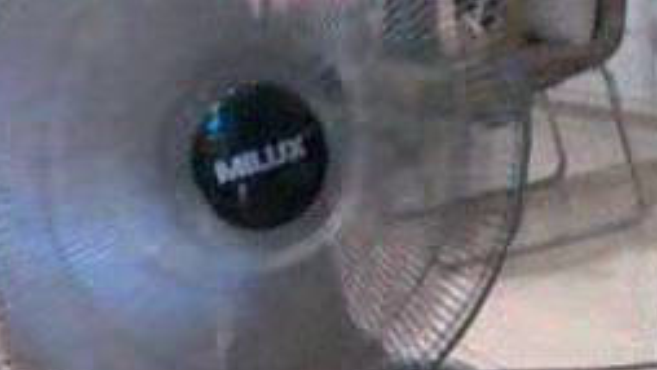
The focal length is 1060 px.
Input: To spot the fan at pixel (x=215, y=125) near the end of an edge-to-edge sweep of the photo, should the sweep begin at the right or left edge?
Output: Right.
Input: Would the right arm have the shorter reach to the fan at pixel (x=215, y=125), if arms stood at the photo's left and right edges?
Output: No.
